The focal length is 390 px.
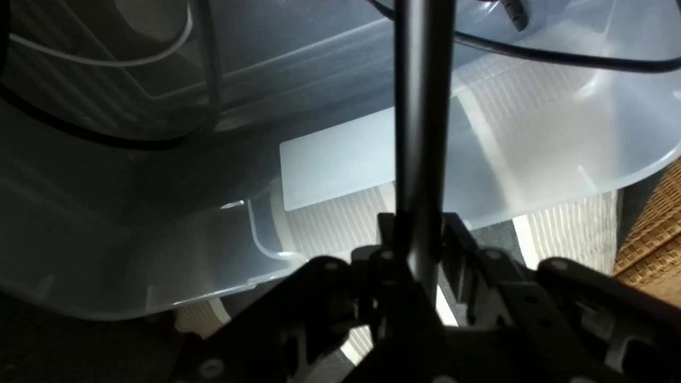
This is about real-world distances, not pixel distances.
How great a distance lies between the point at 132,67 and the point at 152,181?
84 millimetres

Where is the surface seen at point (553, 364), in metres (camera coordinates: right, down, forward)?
(0.039, 0.032, 0.072)

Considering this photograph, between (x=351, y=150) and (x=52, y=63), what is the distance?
7.78 inches

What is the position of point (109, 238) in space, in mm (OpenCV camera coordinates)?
(-164, 33, 275)

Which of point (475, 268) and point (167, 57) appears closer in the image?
point (475, 268)

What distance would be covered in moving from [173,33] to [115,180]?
0.389 feet

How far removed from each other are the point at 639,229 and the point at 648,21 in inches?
30.88

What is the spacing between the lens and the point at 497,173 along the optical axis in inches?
9.63

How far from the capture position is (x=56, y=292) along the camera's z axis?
0.786ft

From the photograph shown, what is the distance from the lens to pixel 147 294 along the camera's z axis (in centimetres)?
25.8

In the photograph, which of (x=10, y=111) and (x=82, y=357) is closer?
(x=10, y=111)

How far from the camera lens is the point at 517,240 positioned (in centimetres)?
28.0

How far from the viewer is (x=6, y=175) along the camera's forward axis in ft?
0.73

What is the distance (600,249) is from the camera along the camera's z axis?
12.50 inches

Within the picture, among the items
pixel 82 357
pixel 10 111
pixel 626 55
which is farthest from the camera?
pixel 82 357

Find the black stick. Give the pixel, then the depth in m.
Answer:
(424, 133), 0.130 m

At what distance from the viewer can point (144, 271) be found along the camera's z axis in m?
0.27

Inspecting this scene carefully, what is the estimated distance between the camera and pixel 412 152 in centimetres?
13.4
